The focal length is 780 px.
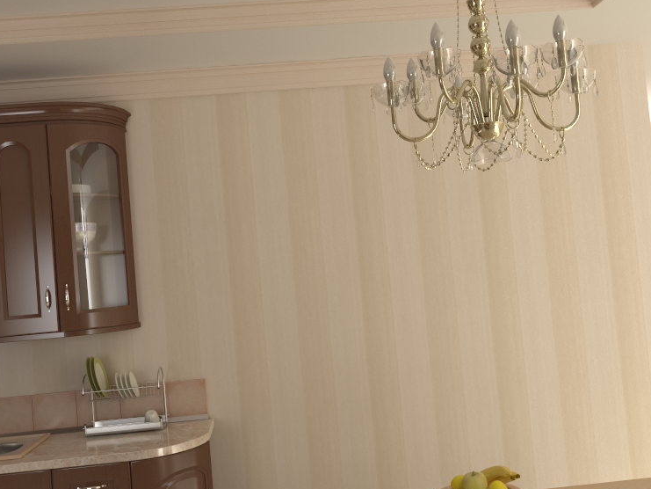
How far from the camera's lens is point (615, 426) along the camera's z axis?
12.6ft

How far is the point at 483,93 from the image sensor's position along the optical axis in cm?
192

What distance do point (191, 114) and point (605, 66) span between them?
6.82 ft

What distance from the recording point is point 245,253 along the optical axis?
12.3 feet

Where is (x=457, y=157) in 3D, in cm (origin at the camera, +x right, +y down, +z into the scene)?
(65, -43, 385)

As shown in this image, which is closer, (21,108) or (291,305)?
(21,108)

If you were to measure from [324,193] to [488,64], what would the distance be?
192 cm

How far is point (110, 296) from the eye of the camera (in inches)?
137

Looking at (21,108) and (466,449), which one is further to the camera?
(466,449)

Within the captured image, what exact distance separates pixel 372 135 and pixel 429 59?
2.07 m

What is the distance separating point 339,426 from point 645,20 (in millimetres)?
2366

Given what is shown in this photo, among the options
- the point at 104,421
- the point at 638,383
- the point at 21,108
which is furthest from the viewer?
the point at 638,383

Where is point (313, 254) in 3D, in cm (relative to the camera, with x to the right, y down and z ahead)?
(-6, 5, 377)

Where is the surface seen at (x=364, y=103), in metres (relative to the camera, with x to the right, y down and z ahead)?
(0.19, -0.69, 3.82)

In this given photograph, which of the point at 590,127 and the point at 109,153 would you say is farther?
the point at 590,127

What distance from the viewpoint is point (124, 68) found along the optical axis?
3.61 metres

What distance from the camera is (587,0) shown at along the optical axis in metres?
3.32

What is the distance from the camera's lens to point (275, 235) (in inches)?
148

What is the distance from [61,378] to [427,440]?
1.76 metres

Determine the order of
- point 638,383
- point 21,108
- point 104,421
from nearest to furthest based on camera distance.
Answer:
1. point 21,108
2. point 104,421
3. point 638,383

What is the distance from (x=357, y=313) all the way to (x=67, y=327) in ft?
4.38

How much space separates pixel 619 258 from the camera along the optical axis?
12.8 feet

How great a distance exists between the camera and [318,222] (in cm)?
377
